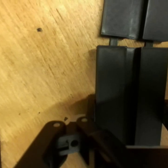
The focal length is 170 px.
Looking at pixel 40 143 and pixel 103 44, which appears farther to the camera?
pixel 103 44

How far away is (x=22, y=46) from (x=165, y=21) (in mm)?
134

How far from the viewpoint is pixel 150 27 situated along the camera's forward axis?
0.483ft

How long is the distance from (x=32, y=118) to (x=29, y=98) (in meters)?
0.023

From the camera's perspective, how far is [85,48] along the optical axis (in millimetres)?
169

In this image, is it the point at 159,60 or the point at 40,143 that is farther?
the point at 159,60

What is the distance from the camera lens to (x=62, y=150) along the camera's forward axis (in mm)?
114

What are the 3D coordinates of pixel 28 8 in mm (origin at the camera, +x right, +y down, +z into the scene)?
(-51, -70, 164)

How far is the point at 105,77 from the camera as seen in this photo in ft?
0.465

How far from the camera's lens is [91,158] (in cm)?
10.2

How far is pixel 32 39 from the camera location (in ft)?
0.554

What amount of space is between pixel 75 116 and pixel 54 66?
5.5 cm

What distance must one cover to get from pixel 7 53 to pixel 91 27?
8.5cm

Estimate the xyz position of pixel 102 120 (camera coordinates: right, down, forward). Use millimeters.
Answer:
(16, 32, 148)

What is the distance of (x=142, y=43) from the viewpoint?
16.6cm

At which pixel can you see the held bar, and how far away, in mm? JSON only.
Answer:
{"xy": [114, 69], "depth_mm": 141}

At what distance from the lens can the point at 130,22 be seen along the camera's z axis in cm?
15.0
